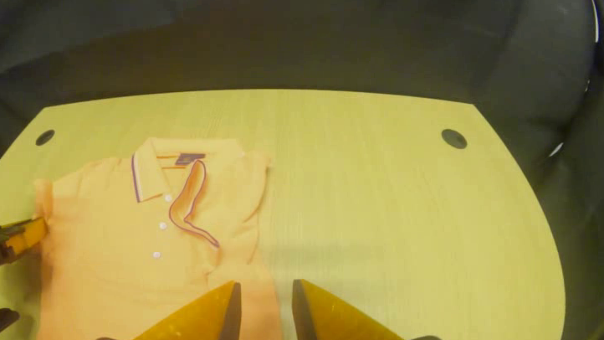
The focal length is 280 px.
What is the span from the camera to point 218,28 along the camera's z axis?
0.409 m

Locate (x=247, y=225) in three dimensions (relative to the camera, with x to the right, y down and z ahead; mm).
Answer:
(-61, 72, 294)

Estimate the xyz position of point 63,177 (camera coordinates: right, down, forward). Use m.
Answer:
(-0.401, 0.013, 0.323)

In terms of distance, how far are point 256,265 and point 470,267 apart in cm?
26.7

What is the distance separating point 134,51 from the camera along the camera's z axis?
0.426 metres

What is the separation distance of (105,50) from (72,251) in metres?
0.473

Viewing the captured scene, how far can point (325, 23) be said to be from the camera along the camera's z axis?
0.417 meters

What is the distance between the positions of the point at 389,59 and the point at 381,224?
377 mm

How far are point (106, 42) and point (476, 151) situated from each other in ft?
2.598

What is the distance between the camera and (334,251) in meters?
0.287

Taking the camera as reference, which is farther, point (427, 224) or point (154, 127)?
point (154, 127)

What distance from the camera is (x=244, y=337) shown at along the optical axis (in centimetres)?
20.3

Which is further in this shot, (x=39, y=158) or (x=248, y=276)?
(x=39, y=158)

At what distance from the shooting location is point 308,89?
1.817 ft

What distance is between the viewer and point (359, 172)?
387mm

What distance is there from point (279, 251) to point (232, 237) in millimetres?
56

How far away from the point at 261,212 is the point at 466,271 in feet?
0.912

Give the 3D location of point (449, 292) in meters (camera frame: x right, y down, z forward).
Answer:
(0.178, 0.158, 0.249)

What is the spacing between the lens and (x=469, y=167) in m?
0.409

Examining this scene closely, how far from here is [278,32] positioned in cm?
43.0
